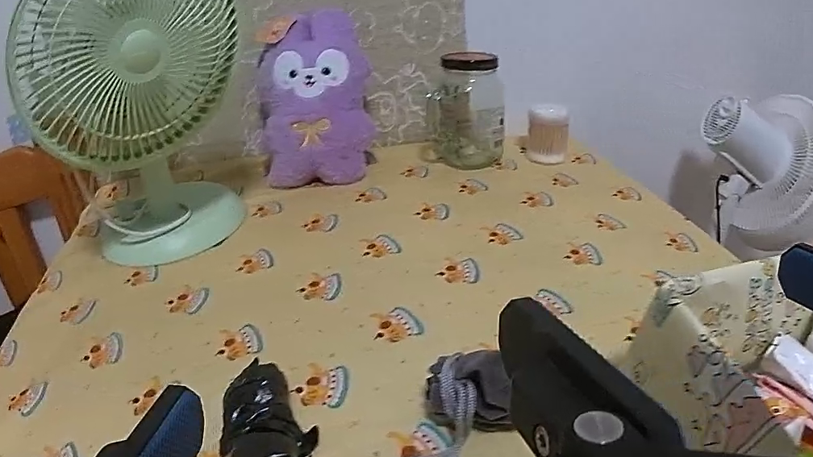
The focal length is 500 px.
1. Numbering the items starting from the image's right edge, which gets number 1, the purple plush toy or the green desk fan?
The purple plush toy.
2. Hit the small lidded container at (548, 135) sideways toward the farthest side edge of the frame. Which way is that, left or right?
Left.
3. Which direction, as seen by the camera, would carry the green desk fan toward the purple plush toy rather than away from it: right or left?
Right.
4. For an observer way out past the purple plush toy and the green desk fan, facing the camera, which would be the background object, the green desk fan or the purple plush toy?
The green desk fan.
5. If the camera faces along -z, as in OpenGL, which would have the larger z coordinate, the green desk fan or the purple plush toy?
The green desk fan.
